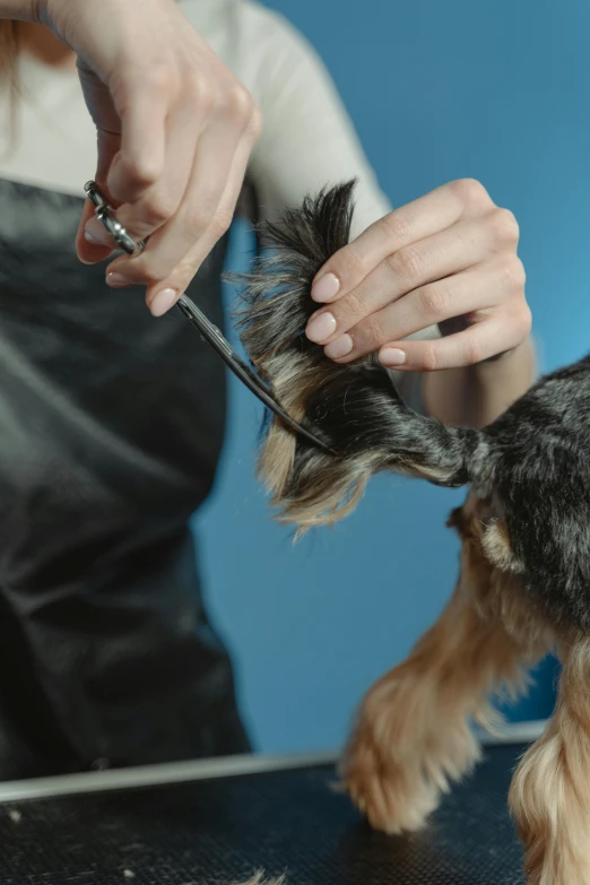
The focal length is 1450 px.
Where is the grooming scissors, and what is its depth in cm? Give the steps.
Position in the image: (199, 321)
Edge pixels: (84, 188), (330, 452)
Apparent size = sqrt((330 - 84)^2 + (452 - 188)^2) = 361 px
Physical size ≈ 15.5 cm
Distance from the camera = focal length * physical size / apparent size = 1450 * 15.5 / 361 = 62.3 cm
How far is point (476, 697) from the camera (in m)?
0.769
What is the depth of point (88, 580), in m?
0.872
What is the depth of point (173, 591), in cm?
91.1
